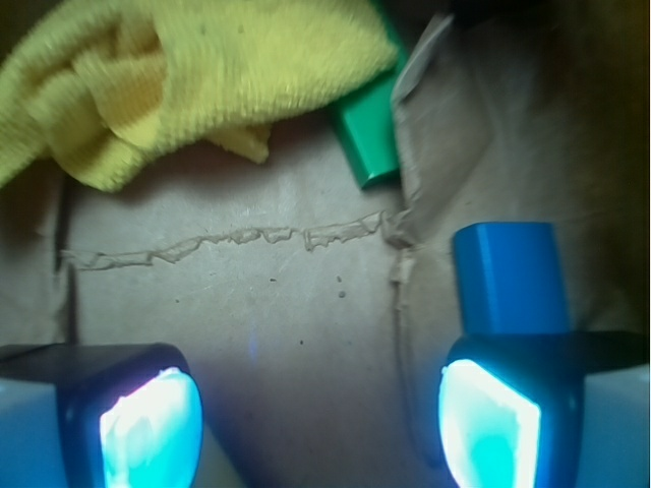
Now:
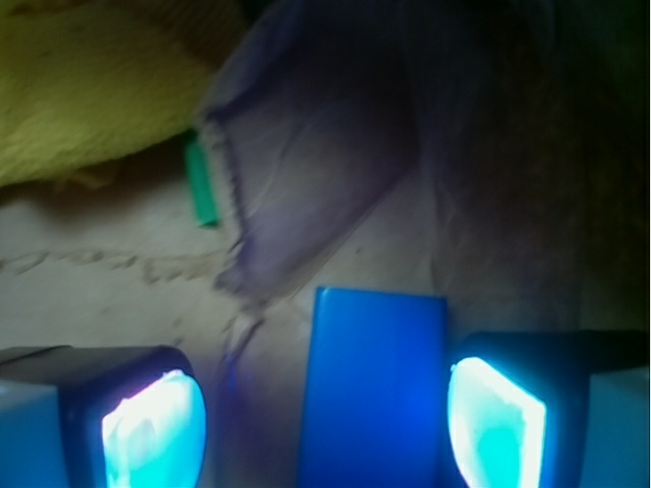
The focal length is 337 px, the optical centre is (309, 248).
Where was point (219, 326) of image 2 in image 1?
[382, 277]
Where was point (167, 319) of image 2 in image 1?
[336, 278]
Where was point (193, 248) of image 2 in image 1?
[348, 214]
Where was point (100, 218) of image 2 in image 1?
[255, 197]
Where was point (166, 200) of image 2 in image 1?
[315, 176]
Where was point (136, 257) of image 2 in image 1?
[298, 228]
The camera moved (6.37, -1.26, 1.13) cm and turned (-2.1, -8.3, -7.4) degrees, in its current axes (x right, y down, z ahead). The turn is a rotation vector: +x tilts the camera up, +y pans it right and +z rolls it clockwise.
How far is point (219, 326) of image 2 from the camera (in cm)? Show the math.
Same point in image 1: (382, 277)
Lens distortion: small
Without the rotation = (382, 277) rotated by (2.1, 8.3, 7.4) degrees = (431, 278)
Shift in x = 431 - 219 = 212 px
Pixels from centre = 431 - 309 = 122 px
Depth = (focal length · move right - pixels from centre · move ahead) / shift = (337 · 6.37 - 122 · 1.13) / 212 = (2146.69 - 137.86) / 212 = 2008.83 / 212 = 9.5 cm
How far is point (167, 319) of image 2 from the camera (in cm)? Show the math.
Same point in image 1: (336, 278)
Lens distortion: small
Without the rotation = (336, 278) rotated by (2.1, 8.3, 7.4) degrees = (382, 273)
Shift in x = 382 - 167 = 215 px
Pixels from centre = 382 - 309 = 73 px
Depth = (focal length · move right - pixels from centre · move ahead) / shift = (337 · 6.37 - 73 · 1.13) / 215 = (2146.69 - 82.49) / 215 = 2064.2 / 215 = 9.6 cm
